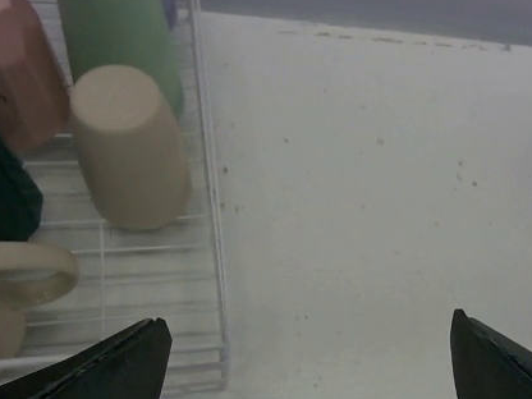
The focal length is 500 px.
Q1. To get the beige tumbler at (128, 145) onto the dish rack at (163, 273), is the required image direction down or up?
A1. down

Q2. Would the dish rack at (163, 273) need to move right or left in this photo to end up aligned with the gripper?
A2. right

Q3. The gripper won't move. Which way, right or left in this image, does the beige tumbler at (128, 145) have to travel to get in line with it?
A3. right

